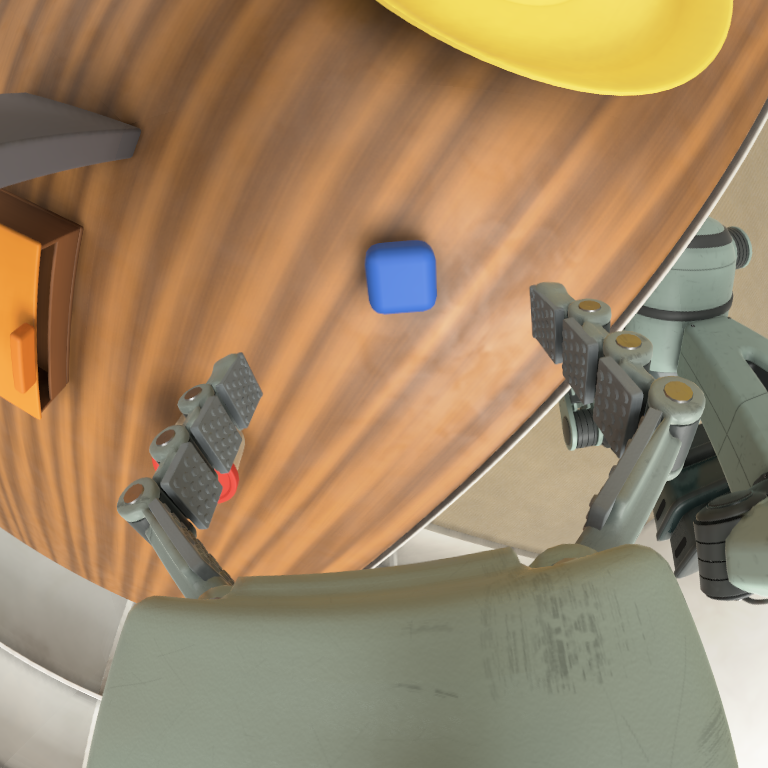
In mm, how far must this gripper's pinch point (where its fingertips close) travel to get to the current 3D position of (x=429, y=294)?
105

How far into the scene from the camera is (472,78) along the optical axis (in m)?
0.186

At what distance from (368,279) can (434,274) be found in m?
0.042

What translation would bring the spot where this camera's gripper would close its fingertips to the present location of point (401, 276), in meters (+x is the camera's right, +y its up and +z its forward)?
(0.010, 0.050, 0.084)

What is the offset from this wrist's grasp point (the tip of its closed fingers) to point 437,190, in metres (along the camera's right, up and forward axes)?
(0.035, 0.113, 0.083)

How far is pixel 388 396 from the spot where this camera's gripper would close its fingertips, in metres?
0.181

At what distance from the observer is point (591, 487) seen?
64.25 inches

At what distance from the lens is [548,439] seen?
1.432 metres

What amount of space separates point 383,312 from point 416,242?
5.1cm

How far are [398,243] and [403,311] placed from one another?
0.045 meters

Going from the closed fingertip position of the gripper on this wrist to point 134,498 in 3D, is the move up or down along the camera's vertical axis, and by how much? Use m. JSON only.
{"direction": "down", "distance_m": 0.048}

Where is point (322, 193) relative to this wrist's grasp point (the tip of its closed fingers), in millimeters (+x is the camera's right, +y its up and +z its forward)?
(-42, 111, 83)

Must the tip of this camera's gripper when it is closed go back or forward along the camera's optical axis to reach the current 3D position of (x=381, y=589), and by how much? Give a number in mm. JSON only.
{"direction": "back", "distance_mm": 103}

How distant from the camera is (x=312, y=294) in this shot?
274mm

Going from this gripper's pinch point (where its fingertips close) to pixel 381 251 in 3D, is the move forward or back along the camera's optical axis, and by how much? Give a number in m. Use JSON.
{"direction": "forward", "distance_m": 0.080}

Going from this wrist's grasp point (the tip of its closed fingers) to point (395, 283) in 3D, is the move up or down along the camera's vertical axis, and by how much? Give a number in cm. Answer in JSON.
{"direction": "up", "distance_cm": 4.7}

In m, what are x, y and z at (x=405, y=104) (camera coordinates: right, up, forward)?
(0.014, 0.178, 0.198)

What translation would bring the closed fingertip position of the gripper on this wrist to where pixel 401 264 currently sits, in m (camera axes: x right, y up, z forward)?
(0.010, 0.057, 0.080)

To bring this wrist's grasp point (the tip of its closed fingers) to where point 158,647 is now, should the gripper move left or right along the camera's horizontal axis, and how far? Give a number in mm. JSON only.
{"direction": "left", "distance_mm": 33}

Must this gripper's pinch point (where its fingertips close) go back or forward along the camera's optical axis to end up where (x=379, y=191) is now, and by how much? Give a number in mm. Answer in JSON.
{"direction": "forward", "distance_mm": 83}
